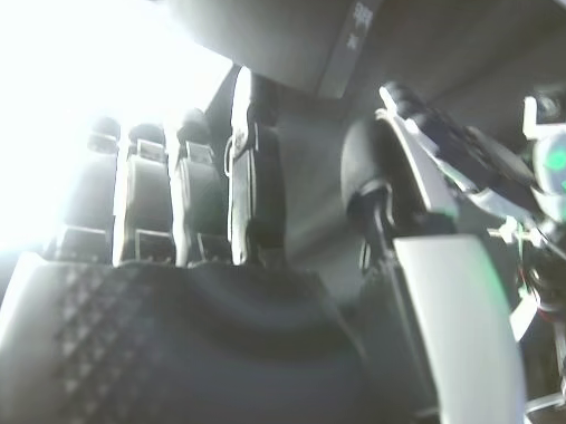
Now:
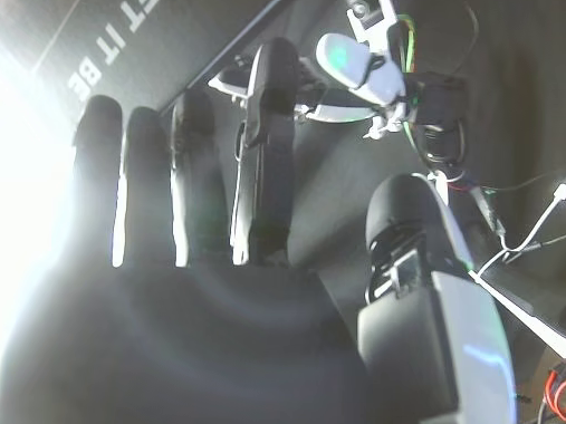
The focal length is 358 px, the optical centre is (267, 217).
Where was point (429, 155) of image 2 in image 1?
[535, 274]
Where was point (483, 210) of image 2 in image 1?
[559, 349]
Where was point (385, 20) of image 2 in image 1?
[553, 122]
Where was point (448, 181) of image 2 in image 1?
[540, 307]
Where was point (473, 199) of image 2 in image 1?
[554, 332]
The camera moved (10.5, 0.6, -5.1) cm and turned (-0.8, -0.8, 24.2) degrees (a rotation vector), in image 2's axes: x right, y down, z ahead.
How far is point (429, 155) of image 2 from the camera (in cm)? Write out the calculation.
Same point in image 1: (535, 274)
Lens distortion: too large to triangulate
Depth ≈ 42.8 cm
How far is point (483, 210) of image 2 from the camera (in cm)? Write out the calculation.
Same point in image 1: (559, 349)
Lens distortion: too large to triangulate
Depth ≈ 44.1 cm
